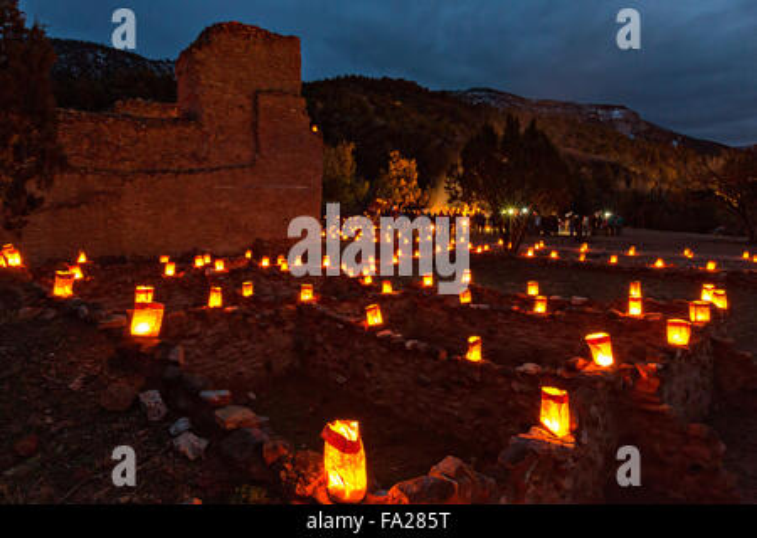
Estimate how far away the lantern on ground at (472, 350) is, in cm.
585.9
